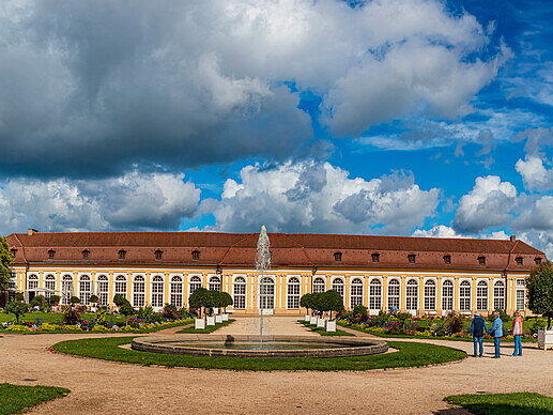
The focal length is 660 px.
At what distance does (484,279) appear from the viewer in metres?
69.8

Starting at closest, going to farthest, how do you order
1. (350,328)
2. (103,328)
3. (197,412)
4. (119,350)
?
(197,412), (119,350), (103,328), (350,328)

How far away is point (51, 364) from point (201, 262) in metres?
49.4

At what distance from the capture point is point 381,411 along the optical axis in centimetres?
1215

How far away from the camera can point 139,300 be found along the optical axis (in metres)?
67.8

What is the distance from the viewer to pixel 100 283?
67874 mm

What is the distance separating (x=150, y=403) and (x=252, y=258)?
56339 millimetres

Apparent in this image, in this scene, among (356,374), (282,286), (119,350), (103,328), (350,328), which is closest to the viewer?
(356,374)

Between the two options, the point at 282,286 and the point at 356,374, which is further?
the point at 282,286

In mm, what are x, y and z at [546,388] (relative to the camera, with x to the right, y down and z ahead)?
(6333, 4287, 15672)

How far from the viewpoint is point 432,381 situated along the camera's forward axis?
54.7 ft

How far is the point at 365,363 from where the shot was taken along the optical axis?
19.2 meters

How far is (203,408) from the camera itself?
471 inches

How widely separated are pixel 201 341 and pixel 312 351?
18.4 ft

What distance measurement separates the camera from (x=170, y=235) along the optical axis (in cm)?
7280

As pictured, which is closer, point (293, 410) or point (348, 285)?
point (293, 410)

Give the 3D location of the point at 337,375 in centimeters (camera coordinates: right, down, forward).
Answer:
(158, 441, 1714)

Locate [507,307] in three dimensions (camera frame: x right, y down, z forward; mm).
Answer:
(24083, 10540, 69843)

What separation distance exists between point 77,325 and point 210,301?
14.6 meters

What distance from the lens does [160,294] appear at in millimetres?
67845

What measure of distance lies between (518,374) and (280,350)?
270 inches

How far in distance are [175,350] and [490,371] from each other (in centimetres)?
946

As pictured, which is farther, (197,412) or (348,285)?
(348,285)
